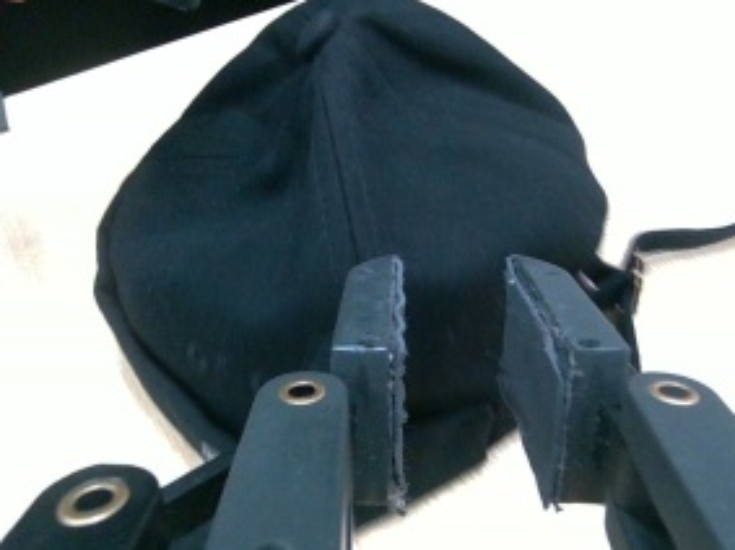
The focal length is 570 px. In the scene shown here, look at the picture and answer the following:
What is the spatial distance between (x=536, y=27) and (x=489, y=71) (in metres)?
0.223

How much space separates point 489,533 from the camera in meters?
0.164

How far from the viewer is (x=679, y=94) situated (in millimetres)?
303

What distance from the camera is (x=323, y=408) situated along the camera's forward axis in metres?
0.066

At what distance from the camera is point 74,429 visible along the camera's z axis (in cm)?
20.0

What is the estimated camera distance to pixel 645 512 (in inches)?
2.47

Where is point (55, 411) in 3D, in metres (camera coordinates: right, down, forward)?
(-0.109, 0.048, 0.206)

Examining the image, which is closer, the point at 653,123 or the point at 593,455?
the point at 593,455

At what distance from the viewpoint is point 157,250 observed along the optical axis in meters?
0.185

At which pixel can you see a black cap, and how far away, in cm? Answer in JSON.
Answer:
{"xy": [349, 177], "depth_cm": 15.2}

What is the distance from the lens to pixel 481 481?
17.4 cm

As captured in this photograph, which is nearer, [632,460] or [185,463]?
[632,460]

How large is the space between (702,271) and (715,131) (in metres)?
0.105

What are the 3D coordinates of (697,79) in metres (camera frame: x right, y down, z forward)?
(0.192, -0.114, 0.312)

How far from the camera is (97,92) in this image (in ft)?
1.152

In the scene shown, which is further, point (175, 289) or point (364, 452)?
point (175, 289)

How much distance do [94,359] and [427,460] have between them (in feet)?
0.438

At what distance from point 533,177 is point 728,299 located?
110mm
